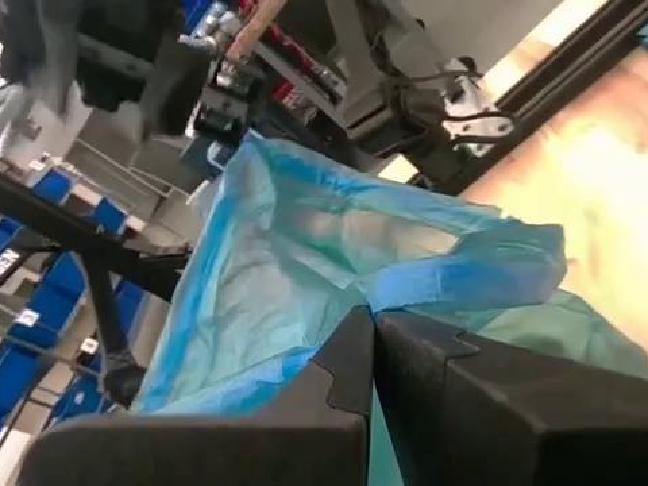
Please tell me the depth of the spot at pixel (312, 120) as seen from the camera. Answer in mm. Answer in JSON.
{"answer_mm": 2686}
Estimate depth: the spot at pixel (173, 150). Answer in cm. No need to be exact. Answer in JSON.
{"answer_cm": 284}
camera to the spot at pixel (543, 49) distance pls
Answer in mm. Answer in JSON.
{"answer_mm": 532}
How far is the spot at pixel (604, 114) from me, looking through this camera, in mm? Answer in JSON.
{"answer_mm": 406}
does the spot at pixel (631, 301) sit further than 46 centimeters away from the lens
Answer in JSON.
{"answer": false}
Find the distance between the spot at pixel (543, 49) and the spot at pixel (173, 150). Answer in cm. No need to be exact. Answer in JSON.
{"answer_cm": 264}
